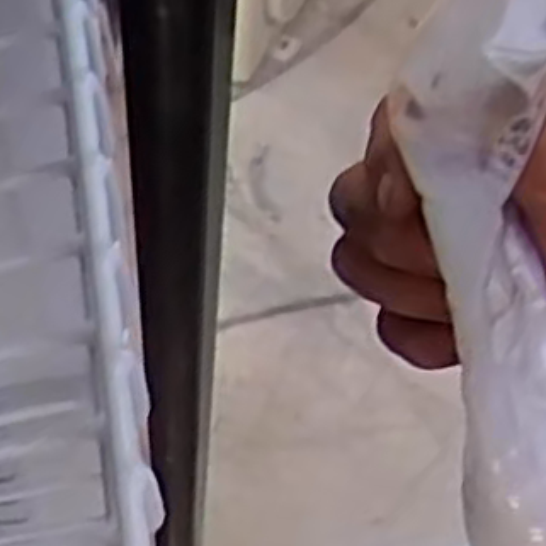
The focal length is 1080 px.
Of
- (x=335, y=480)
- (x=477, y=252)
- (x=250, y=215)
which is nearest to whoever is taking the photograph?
(x=477, y=252)

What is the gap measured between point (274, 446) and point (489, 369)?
4.419 feet

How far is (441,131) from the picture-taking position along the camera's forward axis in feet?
1.03

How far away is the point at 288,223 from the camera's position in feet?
6.00

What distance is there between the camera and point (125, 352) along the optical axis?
442mm

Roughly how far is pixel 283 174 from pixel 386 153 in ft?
4.84

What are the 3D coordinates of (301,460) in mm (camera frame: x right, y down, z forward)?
(42, 280, 1641)

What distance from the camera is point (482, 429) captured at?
0.31 meters

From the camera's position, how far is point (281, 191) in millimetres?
1813

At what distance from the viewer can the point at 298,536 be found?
1477 millimetres

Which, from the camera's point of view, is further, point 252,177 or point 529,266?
point 252,177

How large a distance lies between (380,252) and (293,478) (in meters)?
1.34

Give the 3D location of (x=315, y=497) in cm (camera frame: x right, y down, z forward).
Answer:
(5.6, 30.5, 149.2)

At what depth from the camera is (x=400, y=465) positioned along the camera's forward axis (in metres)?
1.52

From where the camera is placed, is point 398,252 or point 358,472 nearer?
point 398,252

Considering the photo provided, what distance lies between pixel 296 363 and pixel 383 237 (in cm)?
132.8

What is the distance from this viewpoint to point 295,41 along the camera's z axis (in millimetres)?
1901

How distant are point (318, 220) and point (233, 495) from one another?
48.4 centimetres

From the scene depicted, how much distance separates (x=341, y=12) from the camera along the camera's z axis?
6.936 feet

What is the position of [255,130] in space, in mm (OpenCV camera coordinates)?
(-29, -229, 1752)

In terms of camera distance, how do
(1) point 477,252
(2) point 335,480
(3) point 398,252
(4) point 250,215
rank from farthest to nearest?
(4) point 250,215 → (2) point 335,480 → (3) point 398,252 → (1) point 477,252

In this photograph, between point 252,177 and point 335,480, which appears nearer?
point 335,480

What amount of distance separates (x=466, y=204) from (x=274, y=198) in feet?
4.98
